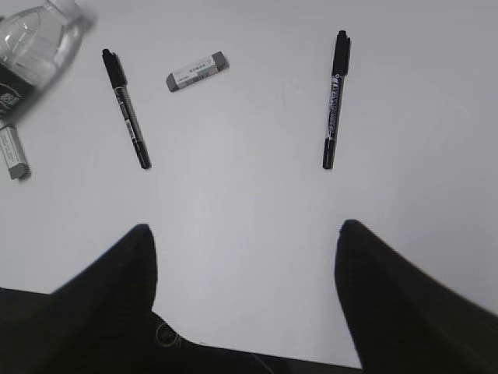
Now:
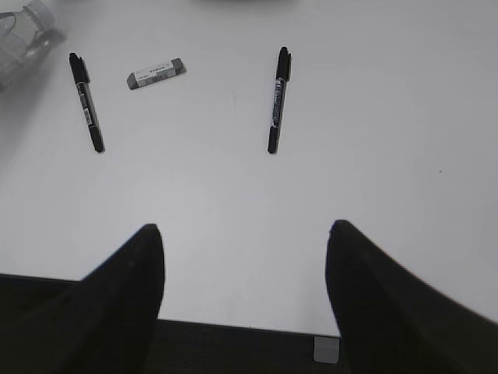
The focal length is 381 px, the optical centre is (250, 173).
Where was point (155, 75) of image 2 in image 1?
[195, 75]
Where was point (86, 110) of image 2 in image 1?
[128, 121]
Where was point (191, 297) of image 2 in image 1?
[246, 328]
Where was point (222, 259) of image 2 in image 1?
[275, 290]
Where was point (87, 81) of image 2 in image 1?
[124, 83]
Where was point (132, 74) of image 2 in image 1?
[171, 75]
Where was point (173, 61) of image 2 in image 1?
[214, 57]
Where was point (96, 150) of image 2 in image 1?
[142, 167]
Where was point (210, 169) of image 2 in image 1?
[260, 188]
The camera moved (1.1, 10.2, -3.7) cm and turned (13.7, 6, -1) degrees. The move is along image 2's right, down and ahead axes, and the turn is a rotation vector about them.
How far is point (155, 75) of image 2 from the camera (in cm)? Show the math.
Same point in image 1: (195, 75)
Lens distortion: small
Without the rotation = (195, 75) rotated by (-13.7, -6, 1) degrees = (157, 166)
Shift in y = 166 - 75 = 91 px
Pixels from centre = 166 - 173 = -7 px
Depth = (focal length * move down - pixels from centre * move ahead) / shift = (381 * 10.2 - (-7) * (-3.7)) / 91 = (3886.2 - 25.9) / 91 = 3860.3 / 91 = 42.4 cm
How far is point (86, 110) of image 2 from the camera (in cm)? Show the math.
Same point in image 1: (128, 121)
Lens distortion: small
Without the rotation = (128, 121) rotated by (-13.7, -6, 1) degrees = (83, 210)
Shift in y = 210 - 110 = 100 px
Pixels from centre = 210 - 173 = 37 px
Depth = (focal length * move down - pixels from centre * move ahead) / shift = (381 * 10.2 - 37 * (-3.7)) / 100 = (3886.2 - (-136.9)) / 100 = 4023.1 / 100 = 40.2 cm
